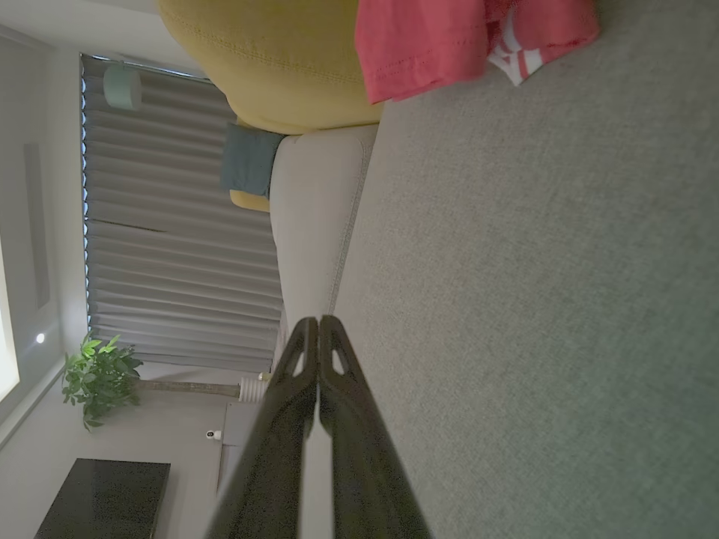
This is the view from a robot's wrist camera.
The camera's distance to the spot at (380,221) comes out to 32.6 cm.
The distance between the lens and the spot at (40,150) is 302.0 cm.
From the viewpoint of this photo, the spot at (578,264) is 14.5 cm away.
Measured from the camera, the closer of the spot at (601,427) and the spot at (460,385) is the spot at (601,427).
From where the picture was taken, the spot at (334,90) is about 54.5 cm away.
